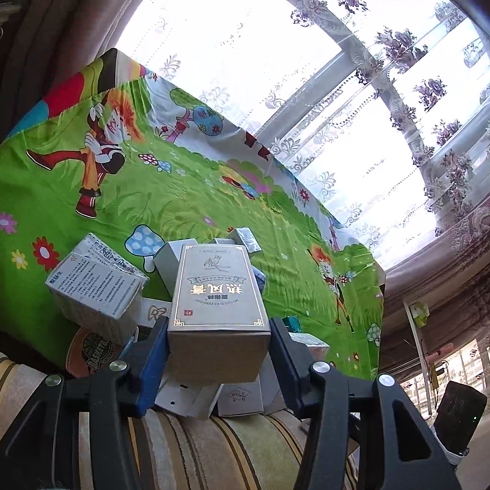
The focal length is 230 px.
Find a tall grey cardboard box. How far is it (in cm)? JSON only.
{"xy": [219, 330], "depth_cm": 10.7}
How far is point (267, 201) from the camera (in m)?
0.57
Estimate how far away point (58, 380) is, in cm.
6.4
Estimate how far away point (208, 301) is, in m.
0.12
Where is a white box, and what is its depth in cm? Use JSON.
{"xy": [97, 296], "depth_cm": 14.0}
